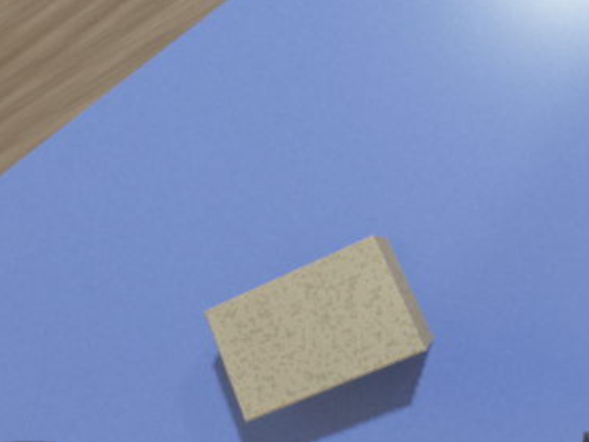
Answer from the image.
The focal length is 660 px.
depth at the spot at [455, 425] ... 24.1 centimeters.
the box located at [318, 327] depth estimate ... 21.8 centimeters.
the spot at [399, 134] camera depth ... 25.1 centimeters.
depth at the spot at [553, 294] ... 23.4 centimeters.
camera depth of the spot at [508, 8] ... 24.3 centimeters.
